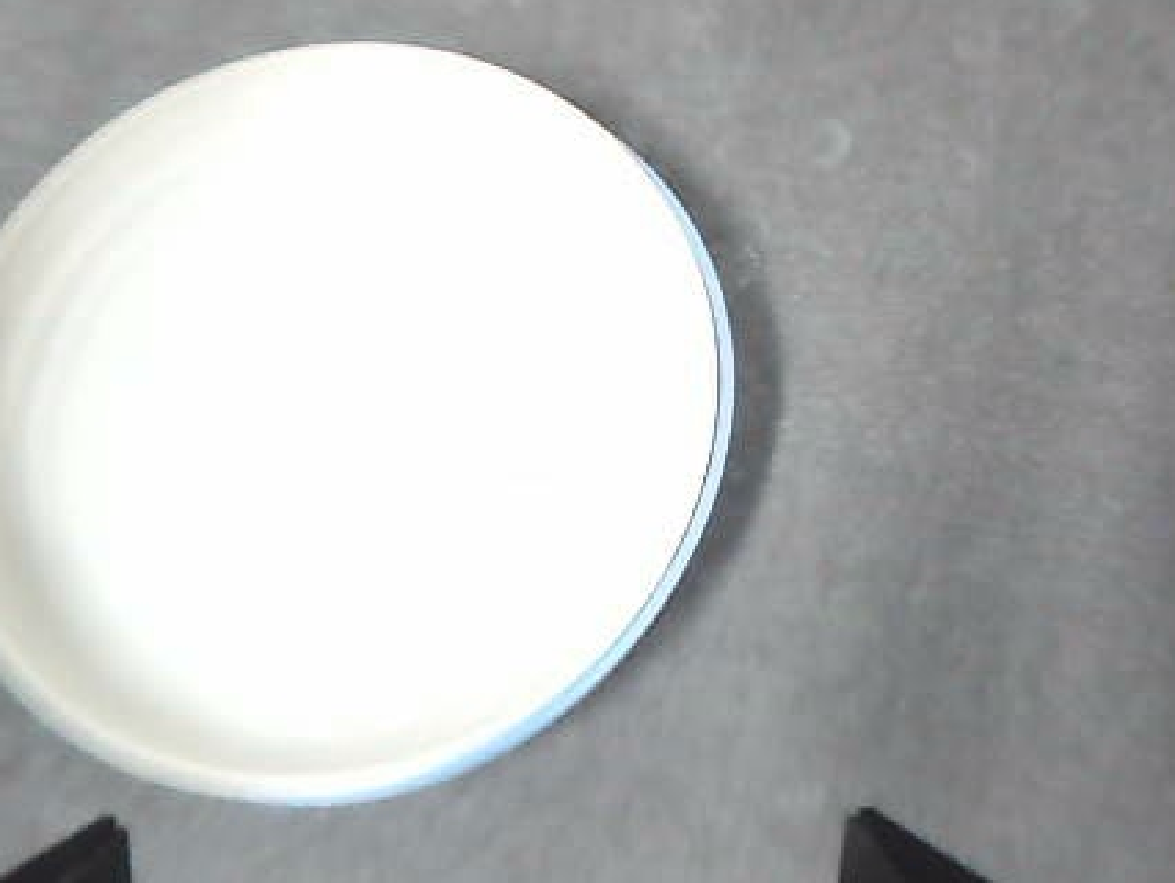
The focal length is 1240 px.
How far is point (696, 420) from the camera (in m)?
0.301
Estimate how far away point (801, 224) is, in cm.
33.5
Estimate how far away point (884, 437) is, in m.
0.311
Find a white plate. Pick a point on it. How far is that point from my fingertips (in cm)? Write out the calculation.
Where the fingertips would meet: pixel (495, 855), depth: about 12.3 cm
White plate: pixel (326, 426), depth: about 34.5 cm
Ahead = object depth - fingertip depth = 34.5 - 12.3 = 22.2 cm
Right of the fingertips: about -4.5 cm
Down from the fingertips: about -6.6 cm
Distance = sqrt(ahead^2 + right^2 + down^2) = sqrt(22.2^2 + (-4.5)^2 + (-6.6)^2) = 23.6 cm
